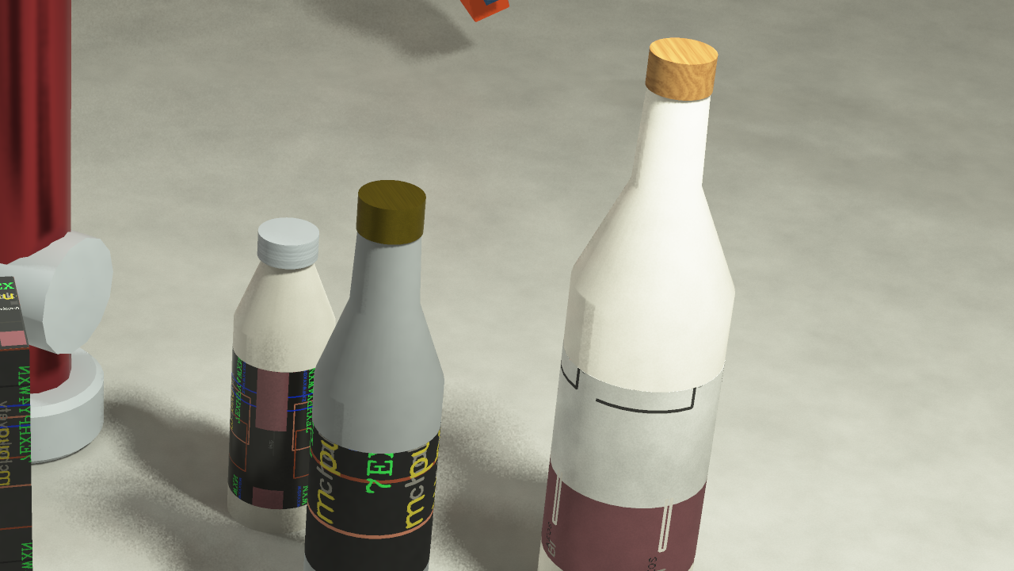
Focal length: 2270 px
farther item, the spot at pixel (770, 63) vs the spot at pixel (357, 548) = spot at pixel (770, 63)
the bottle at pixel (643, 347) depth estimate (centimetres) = 102
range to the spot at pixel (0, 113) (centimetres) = 112
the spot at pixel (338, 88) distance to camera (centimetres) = 167
